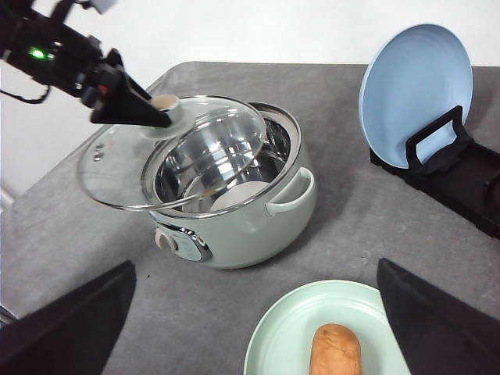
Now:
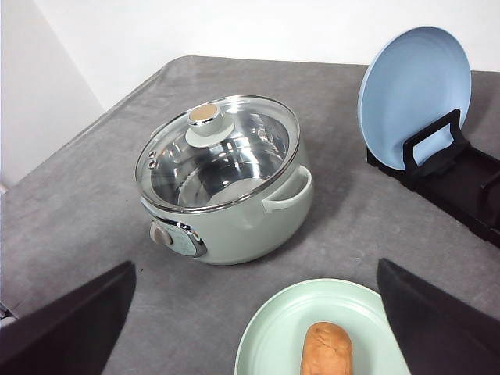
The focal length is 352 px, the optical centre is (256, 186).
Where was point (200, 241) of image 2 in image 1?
[205, 246]
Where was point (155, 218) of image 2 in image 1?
[159, 224]
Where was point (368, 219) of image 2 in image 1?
[373, 218]
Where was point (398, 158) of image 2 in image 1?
[401, 156]
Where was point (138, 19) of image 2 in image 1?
[138, 27]
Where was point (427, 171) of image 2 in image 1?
[431, 169]
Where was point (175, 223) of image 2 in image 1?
[179, 229]
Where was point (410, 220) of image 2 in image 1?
[415, 219]
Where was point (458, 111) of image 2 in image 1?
[460, 107]
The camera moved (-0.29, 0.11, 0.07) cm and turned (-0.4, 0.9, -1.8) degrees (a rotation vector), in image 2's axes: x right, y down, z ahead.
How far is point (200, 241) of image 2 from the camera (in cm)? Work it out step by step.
In image 1: (205, 246)
Lens distortion: small
Without the rotation = (205, 246) rotated by (0.4, -0.9, 1.8) degrees = (198, 242)
Parallax in x = 198 - 200 = -2 px, too small to triangulate
Depth ~ 44.9 cm
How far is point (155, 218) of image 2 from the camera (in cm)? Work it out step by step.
In image 1: (159, 224)
Lens distortion: small
Without the rotation = (159, 224) rotated by (0.4, -0.9, 1.8) degrees = (152, 219)
Parallax in x = 152 - 155 = -3 px, too small to triangulate
Depth ~ 46.2 cm
